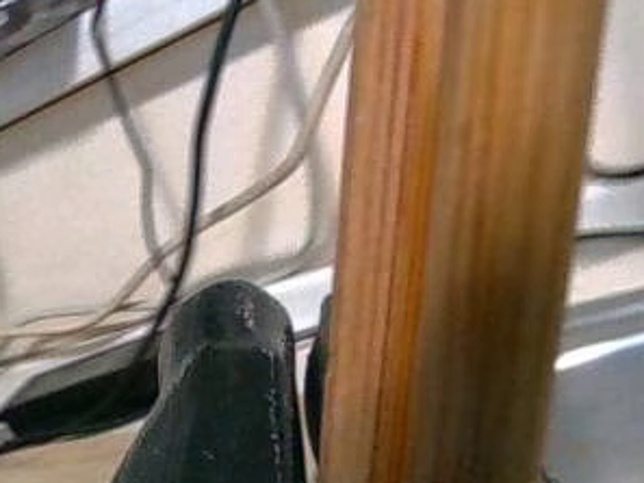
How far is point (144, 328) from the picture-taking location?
0.574 metres

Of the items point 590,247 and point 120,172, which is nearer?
point 590,247

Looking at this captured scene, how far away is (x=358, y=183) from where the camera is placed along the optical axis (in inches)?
2.40

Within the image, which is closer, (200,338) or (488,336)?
(488,336)

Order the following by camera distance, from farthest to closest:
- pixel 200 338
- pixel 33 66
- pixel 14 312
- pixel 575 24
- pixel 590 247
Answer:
pixel 14 312
pixel 33 66
pixel 590 247
pixel 200 338
pixel 575 24

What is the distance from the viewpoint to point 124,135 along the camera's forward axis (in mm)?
549

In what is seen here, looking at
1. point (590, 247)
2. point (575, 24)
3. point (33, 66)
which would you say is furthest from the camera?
point (33, 66)

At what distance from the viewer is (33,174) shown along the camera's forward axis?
1.915ft

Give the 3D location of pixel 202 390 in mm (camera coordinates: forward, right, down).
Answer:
(75, -10, 13)

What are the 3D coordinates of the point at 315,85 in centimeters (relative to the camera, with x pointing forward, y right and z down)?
(49.8, -0.4, -8.9)

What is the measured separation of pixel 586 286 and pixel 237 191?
208 millimetres

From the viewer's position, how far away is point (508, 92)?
56mm

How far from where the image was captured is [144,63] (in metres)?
0.527

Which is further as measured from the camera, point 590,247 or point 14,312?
point 14,312

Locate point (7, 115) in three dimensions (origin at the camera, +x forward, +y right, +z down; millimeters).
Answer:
(552, -206, -82)

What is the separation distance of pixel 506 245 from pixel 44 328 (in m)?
0.601

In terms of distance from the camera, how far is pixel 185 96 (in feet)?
1.727

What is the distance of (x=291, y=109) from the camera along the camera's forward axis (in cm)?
50.8

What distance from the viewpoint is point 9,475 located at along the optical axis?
0.514 meters

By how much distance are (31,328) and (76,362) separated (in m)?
0.052

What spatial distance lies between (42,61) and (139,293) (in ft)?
0.532

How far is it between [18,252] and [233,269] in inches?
6.66

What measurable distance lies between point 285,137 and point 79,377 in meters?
0.211
